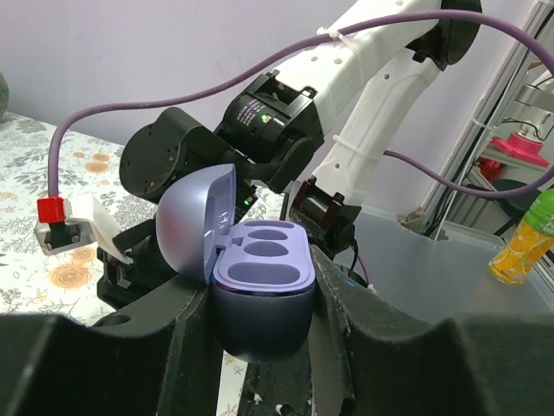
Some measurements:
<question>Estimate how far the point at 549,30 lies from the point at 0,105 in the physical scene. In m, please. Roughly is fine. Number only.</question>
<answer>0.96</answer>
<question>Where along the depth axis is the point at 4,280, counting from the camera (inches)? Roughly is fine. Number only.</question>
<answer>16</answer>
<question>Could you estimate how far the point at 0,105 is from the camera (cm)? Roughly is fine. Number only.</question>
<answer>67</answer>
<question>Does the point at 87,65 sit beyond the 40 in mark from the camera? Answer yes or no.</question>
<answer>No</answer>
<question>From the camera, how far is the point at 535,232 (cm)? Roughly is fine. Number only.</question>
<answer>65</answer>
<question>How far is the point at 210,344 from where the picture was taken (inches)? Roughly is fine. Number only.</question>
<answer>4</answer>
